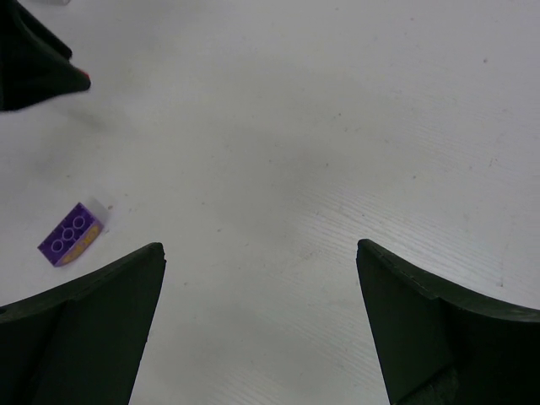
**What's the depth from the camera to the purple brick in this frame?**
34.1 centimetres

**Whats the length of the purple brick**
6.2 centimetres

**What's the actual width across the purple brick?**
3.8 centimetres

